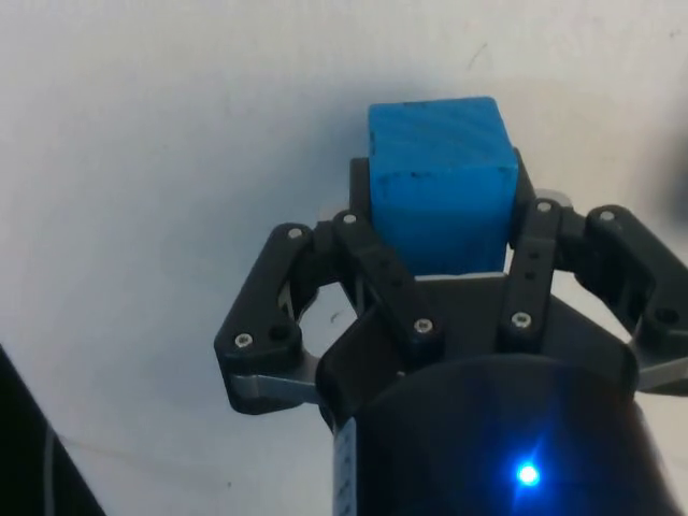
Is the spot at pixel (x=264, y=74) less than 70 centimeters away from where the picture was taken? (yes/no)
Answer: yes
Give me the direct distance from the spot at pixel (x=103, y=312) to the spot at pixel (x=660, y=225). Give it in centimeters.
Answer: 32.5 centimeters
How far off is the spot at pixel (x=103, y=312) from whoever took this picture in centimeters?
Answer: 40.8 centimeters
Does the spot at pixel (x=63, y=410) appear deeper in the image than the spot at pixel (x=669, y=18)? (yes/no)
Answer: yes
For this image, determine the depth of the spot at pixel (x=22, y=175). Give it in centimeters.
Answer: 34.4 centimeters
Please tell me the depth of the spot at pixel (x=87, y=115) as seen from the camera. Give it in centimeters.
Answer: 31.8 centimeters
